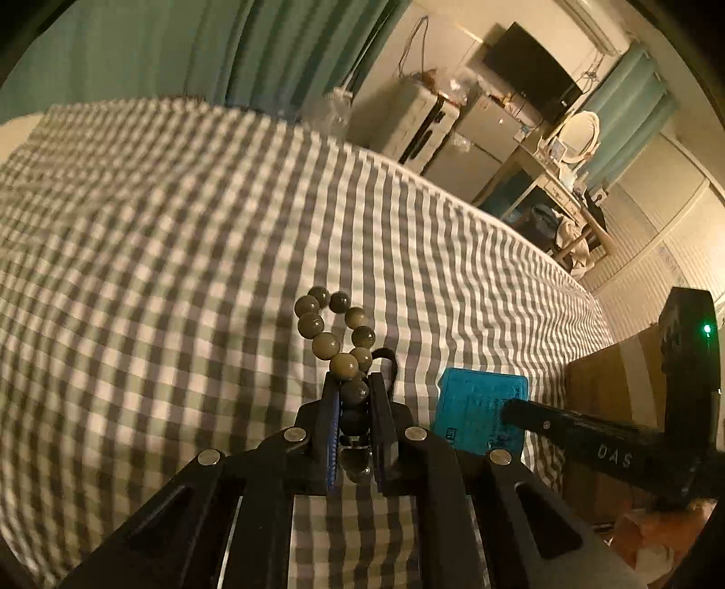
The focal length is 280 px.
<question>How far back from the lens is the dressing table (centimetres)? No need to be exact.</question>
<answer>About 126 cm.</answer>
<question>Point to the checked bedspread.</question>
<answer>(181, 272)</answer>
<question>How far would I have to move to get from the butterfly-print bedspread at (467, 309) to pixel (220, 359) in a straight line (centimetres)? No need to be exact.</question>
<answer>Butterfly-print bedspread not visible.</answer>
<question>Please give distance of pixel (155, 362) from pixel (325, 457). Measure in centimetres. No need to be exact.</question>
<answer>About 12 cm.</answer>
